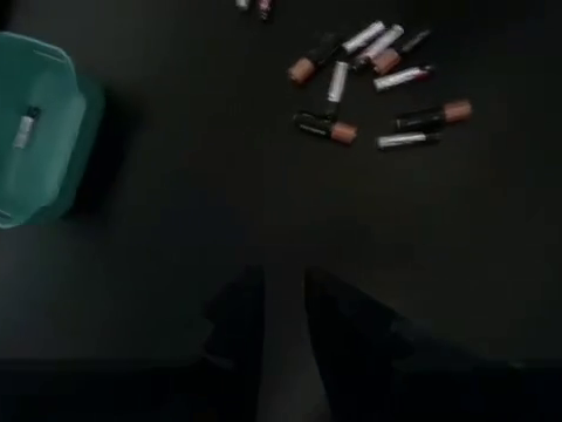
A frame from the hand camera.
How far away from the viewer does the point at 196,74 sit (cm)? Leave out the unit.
33.0
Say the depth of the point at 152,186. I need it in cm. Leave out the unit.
33.4
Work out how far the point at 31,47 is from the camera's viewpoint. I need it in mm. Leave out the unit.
308
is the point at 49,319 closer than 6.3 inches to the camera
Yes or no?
no
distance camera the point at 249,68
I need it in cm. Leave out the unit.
32.2
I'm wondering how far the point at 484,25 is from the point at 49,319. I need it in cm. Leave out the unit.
44.8
